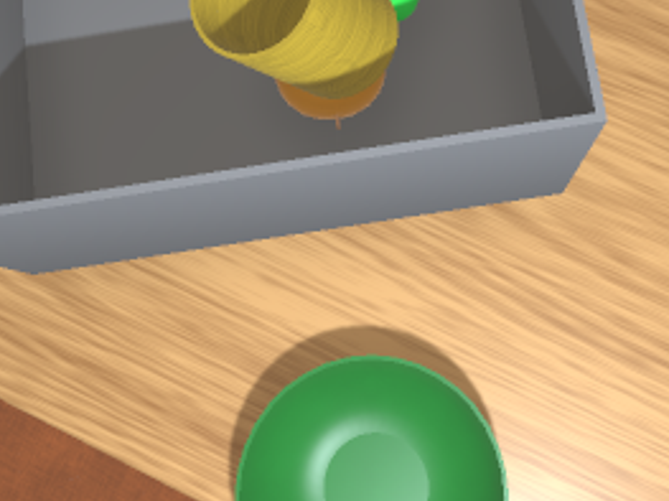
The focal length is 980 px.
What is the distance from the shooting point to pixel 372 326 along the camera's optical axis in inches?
28.32

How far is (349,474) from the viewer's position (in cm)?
70.6

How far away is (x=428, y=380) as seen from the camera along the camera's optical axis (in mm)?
672

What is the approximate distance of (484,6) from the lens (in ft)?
2.407

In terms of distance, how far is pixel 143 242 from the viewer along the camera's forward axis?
2.228 ft

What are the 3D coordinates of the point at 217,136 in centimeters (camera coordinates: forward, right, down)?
(74.7, -8.9, -8.8)

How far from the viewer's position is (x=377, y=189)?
0.600 metres

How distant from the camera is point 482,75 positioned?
0.728 metres

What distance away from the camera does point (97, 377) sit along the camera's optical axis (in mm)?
740

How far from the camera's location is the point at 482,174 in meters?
0.596
